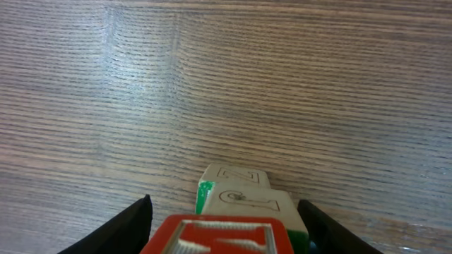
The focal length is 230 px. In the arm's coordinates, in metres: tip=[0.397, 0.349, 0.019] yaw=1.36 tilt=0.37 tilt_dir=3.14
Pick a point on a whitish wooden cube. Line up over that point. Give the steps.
Whitish wooden cube: at (220, 173)
Spot straight below the gripper: (228, 186)
Error right in the image ≈ -0.003 m
Error up in the image ≈ 0.012 m
Image right, in the arm's axes = (cos(yaw), sin(yaw)) = (cos(1.36), sin(1.36)) = (0.209, 0.978)
Image up, in the arm's axes = (-sin(yaw), cos(yaw)) = (-0.978, 0.209)
Move = error right * image right + error up * image up = -0.003 * (0.209, 0.978) + 0.012 * (-0.978, 0.209) = (-0.012, 0.000) m
New position = tip + move = (0.397, 0.349) + (-0.012, 0.000) = (0.385, 0.349) m
Distance to move = sqrt((-0.012)^2 + 0.000^2) = 0.012 m
Lined up to begin with (within 0.02 m)? 0.012 < 0.02, so yes
